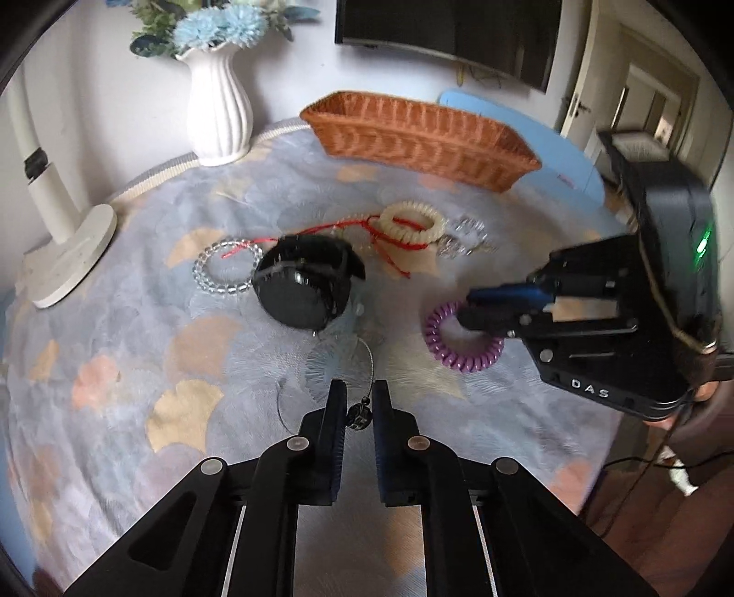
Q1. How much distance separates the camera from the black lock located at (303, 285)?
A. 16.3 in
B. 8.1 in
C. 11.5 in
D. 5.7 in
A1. D

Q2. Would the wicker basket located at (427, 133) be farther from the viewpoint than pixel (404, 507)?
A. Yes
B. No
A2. A

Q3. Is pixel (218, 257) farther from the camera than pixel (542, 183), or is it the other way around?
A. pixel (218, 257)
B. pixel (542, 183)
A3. B

